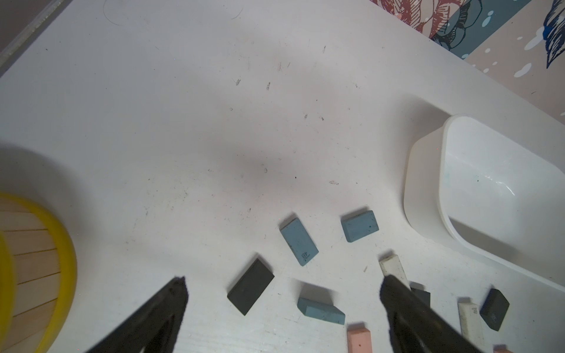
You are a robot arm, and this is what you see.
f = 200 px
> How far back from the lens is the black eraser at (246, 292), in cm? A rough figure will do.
approximately 20cm
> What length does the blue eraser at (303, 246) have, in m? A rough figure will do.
approximately 0.04m
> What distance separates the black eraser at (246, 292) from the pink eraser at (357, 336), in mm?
approximately 134mm
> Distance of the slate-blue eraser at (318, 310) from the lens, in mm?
approximately 202mm
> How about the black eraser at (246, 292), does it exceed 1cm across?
yes
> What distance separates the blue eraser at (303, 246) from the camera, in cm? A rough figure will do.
approximately 22cm
